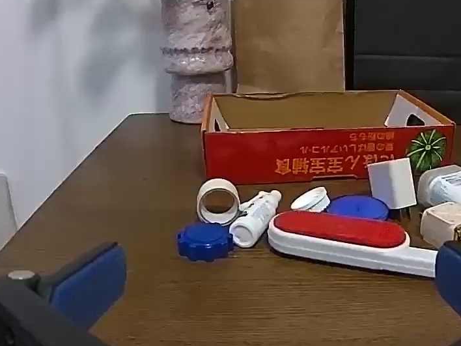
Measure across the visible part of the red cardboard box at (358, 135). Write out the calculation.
Real size ≈ 32.6 cm
Opposite edges: (202, 140), (453, 133)
Size in the image = √((453 − 202)² + (140 − 133)²) = 251 px
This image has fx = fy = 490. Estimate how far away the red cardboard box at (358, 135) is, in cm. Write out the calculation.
Distance = focal length × real size / size in the image = 490 × 32.6 / 251 = 63.6 cm
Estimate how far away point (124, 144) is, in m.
0.77
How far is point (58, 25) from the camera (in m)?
0.94
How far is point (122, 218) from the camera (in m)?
0.52
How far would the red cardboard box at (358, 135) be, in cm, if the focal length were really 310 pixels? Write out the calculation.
Distance = focal length × real size / size in the image = 310 × 32.6 / 251 = 40.3 cm
